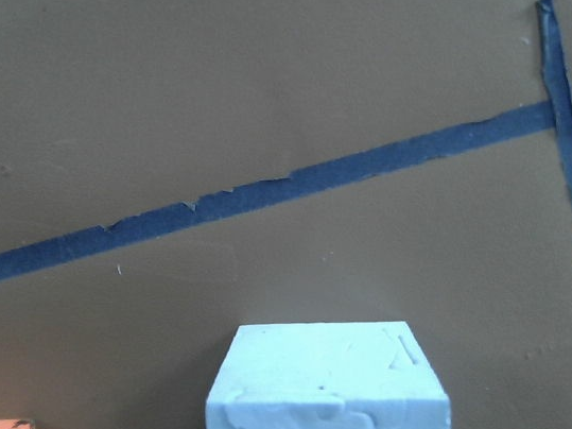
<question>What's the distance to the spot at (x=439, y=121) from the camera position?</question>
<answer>6.7 in</answer>
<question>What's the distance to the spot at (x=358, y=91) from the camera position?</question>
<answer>6.7 in</answer>
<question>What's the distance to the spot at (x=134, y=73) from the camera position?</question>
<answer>6.8 in</answer>
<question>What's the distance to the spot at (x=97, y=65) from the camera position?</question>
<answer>6.9 in</answer>
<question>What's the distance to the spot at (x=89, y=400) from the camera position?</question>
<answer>7.4 in</answer>
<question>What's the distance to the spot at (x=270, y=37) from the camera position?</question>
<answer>6.7 in</answer>
